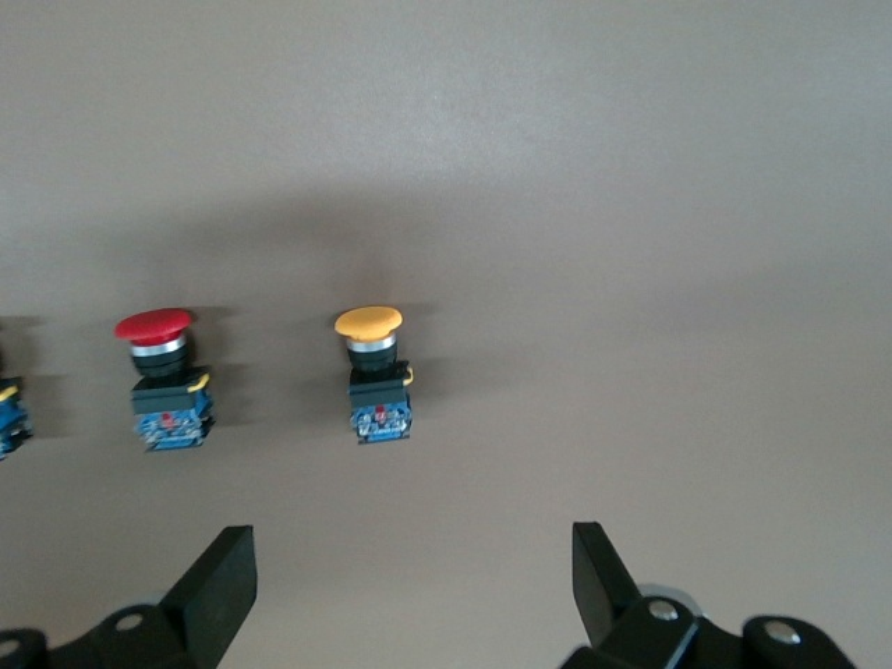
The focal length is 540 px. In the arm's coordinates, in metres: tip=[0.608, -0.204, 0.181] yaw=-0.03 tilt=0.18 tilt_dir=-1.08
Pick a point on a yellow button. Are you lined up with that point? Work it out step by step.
Yellow button: pixel (374, 370)
Going straight down, the gripper lands at: (401, 350)
Error right in the image ≈ -0.017 m
Error up in the image ≈ -0.004 m
Image right, in the arm's axes = (cos(yaw), sin(yaw)) = (cos(-0.03), sin(-0.03)) = (1.000, -0.030)
Image up, in the arm's axes = (-sin(yaw), cos(yaw)) = (0.030, 1.000)
Move = error right × image right + error up × image up = -0.017 × (1.000, -0.030) + (-0.004) × (0.030, 1.000) = (-0.017, -0.003) m
Target = tip + move = (0.608, -0.204) + (-0.017, -0.003) = (0.591, -0.207) m
Distance to move = √((-0.017)² + (-0.003)²) = 0.017 m
Lined up (within 0.02 m)? 0.017 < 0.02, so yes
